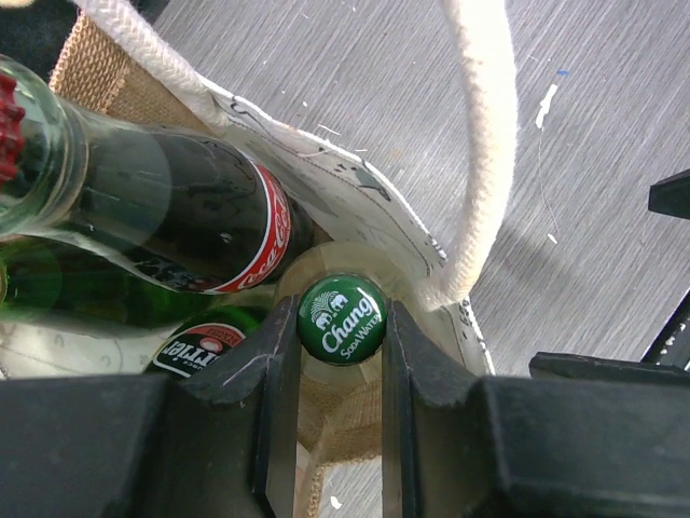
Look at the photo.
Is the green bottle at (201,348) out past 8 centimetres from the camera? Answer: Yes.
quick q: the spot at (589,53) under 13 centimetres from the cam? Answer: No.
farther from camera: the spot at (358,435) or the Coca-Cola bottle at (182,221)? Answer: The spot at (358,435).
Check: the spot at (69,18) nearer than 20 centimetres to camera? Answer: No.
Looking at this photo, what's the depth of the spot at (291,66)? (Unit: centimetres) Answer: About 29.7 centimetres.
